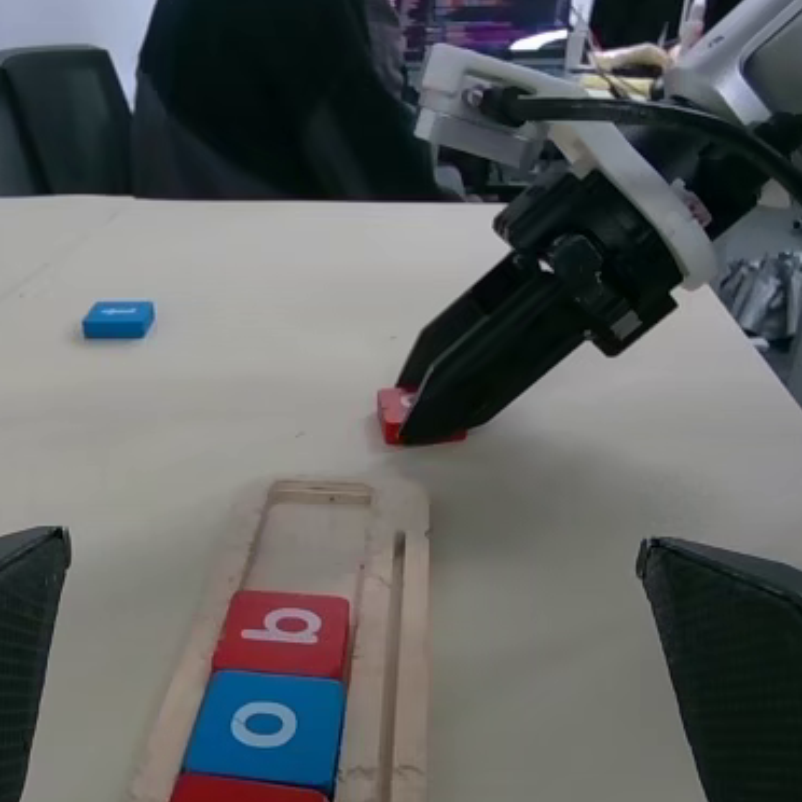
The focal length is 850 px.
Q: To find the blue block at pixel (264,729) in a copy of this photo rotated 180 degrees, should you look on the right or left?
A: Right
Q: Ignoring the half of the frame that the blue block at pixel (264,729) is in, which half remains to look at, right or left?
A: Right
